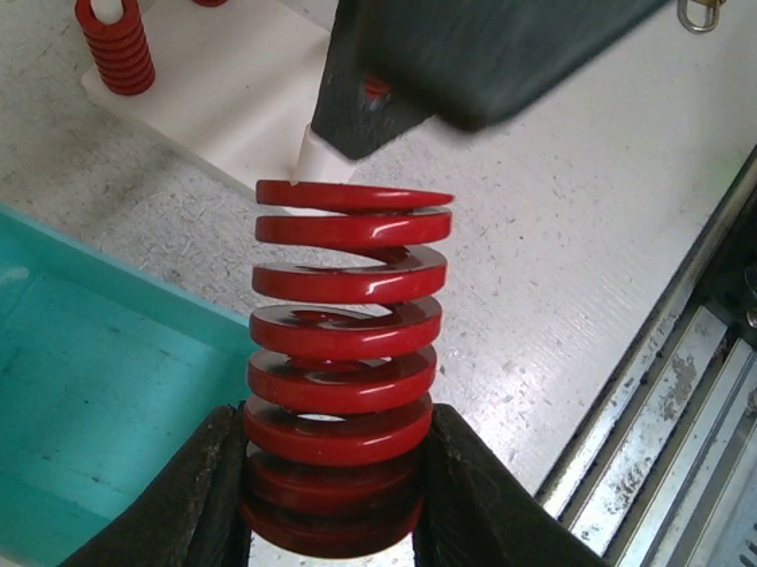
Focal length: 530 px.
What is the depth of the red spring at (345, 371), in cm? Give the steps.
True size ≈ 3.0 cm
Opposite edges: (248, 366), (434, 376)
Apparent size = √((434 - 248)² + (376 - 366)²) = 186 px
Distance = focal length × true size / apparent size = 530 × 3.0 / 186 = 8.5 cm
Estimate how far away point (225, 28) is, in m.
0.321
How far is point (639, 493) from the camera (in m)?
0.294
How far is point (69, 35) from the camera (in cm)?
31.9
